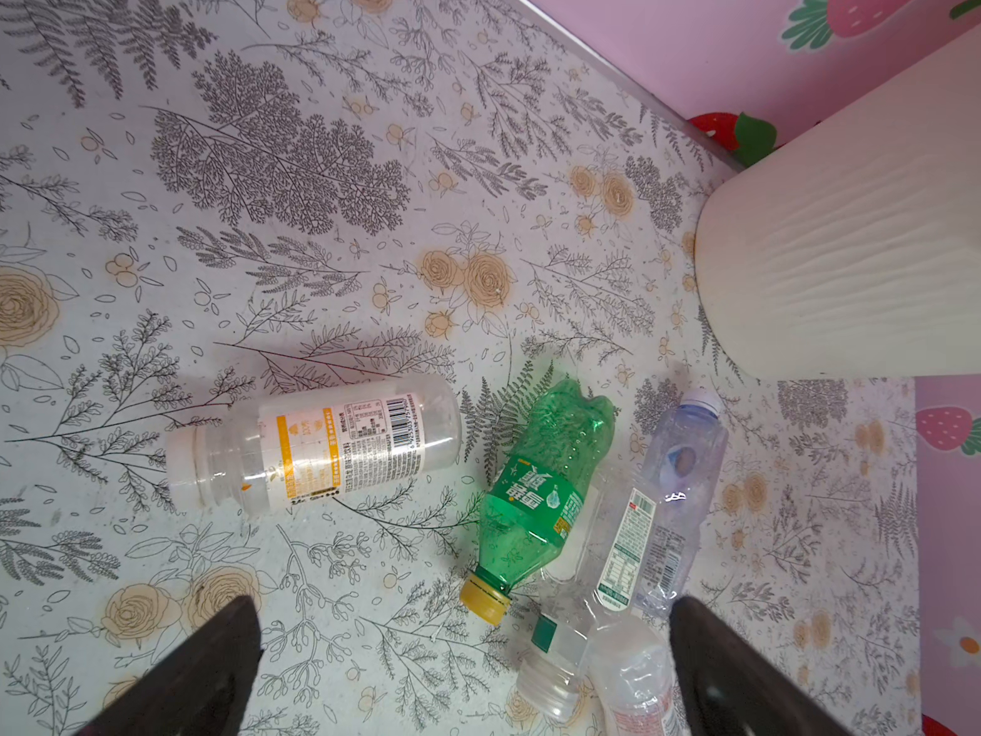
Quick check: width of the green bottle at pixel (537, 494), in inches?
2.2 in.

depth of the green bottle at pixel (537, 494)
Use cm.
26.8 cm.

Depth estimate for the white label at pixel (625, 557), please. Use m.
0.292 m.

